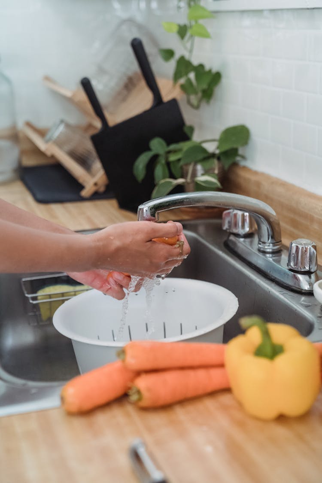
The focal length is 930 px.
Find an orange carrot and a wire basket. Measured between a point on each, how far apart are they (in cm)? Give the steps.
Orange carrot: pixel (170, 355), depth ≈ 115.2 cm
Wire basket: pixel (47, 296), depth ≈ 158.4 cm
Difference in the image plane ≈ 20.9 cm
Depth difference = 158.4 − 115.2 = 43.2 cm
Distance = √(difference in the image plane² + depth difference²) = √(20.9² + 43.2²) = 48.0 cm
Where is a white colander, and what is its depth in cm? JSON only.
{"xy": [142, 320], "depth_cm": 146.3}
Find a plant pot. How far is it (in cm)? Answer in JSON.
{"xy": [201, 171], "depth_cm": 174.8}
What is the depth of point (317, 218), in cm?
150.9
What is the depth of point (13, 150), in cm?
211.3
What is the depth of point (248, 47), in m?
1.706
